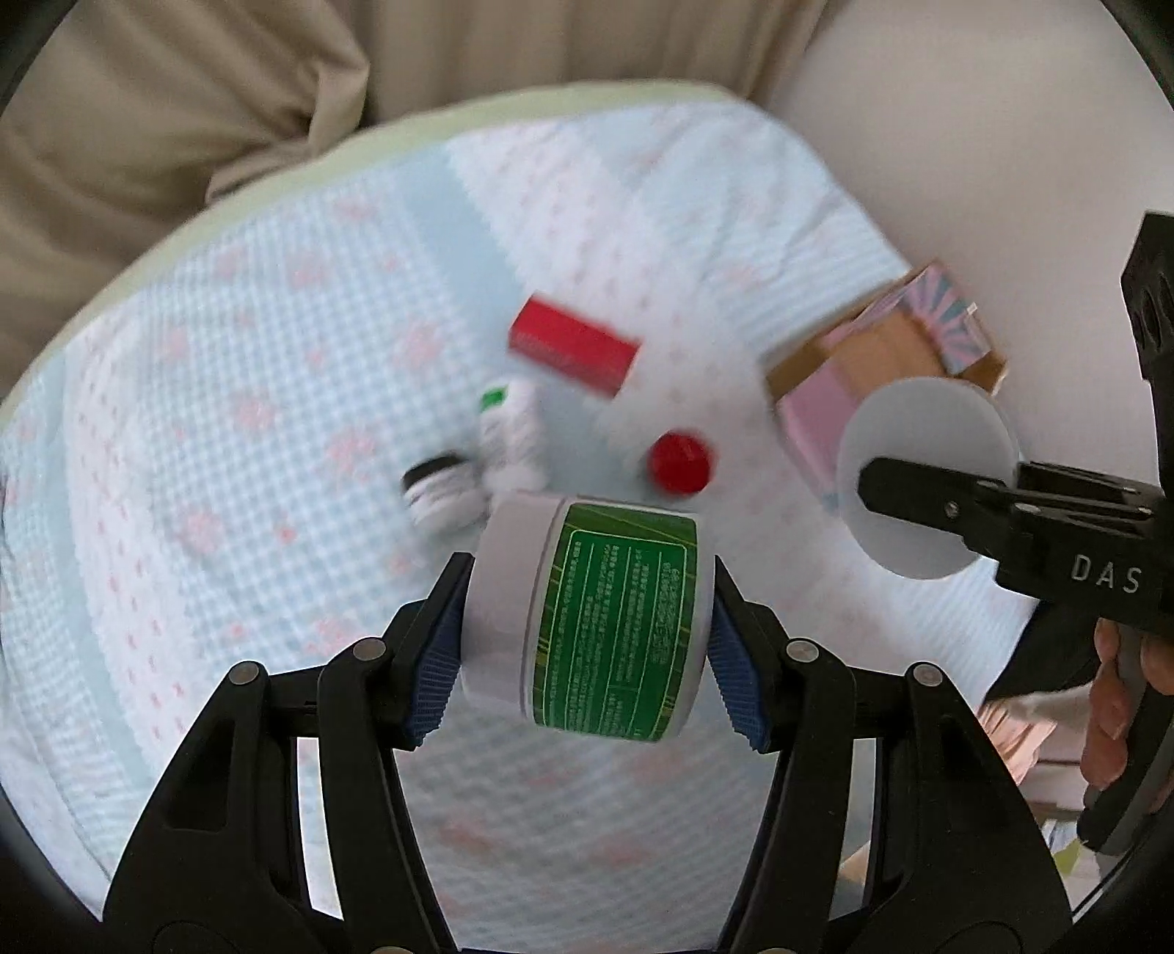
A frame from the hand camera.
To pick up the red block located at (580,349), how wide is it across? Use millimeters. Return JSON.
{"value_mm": 48}
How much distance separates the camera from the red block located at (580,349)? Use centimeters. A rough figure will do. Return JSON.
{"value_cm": 36}
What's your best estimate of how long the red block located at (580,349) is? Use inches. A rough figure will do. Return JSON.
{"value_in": 4}
